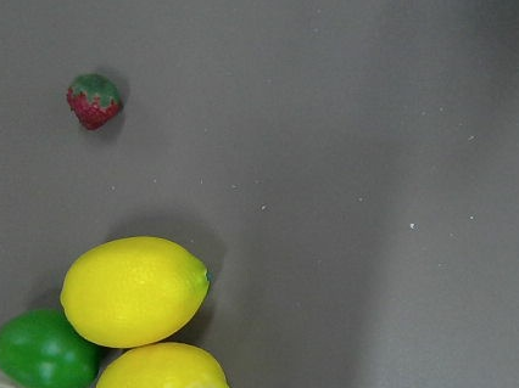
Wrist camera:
If the wrist turned the camera toward the strawberry at 93,97, would it be turning right or left?
Answer: left
The strawberry at 93,97 should sit in the middle of the final image. Adding canvas is not allowed, only trimming: which side, left or right?
Answer: right
